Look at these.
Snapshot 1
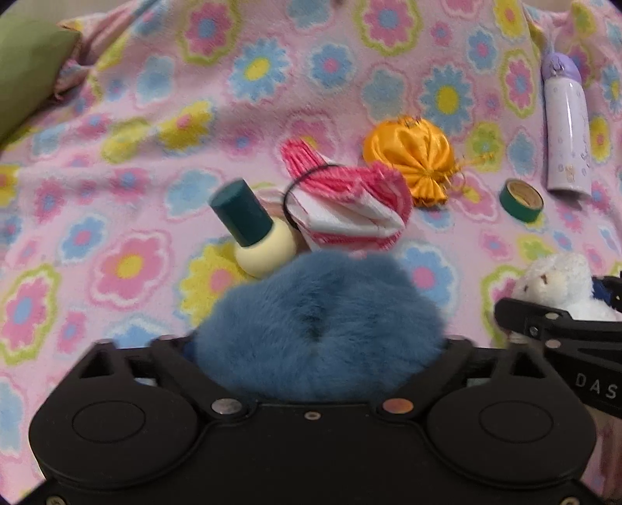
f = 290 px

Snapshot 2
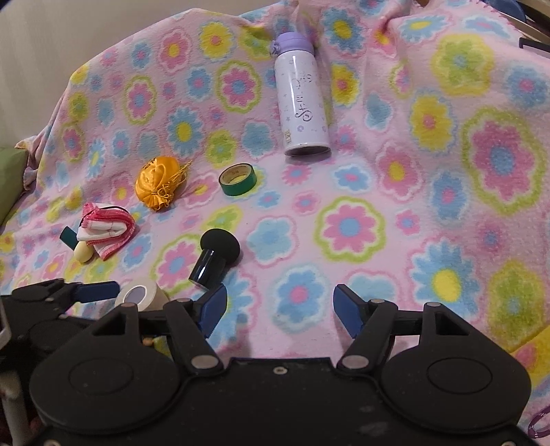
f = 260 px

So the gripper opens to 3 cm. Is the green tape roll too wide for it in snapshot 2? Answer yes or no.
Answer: Yes.
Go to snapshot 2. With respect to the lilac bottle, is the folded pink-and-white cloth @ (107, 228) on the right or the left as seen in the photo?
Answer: left
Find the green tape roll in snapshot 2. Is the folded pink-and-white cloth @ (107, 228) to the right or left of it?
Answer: left
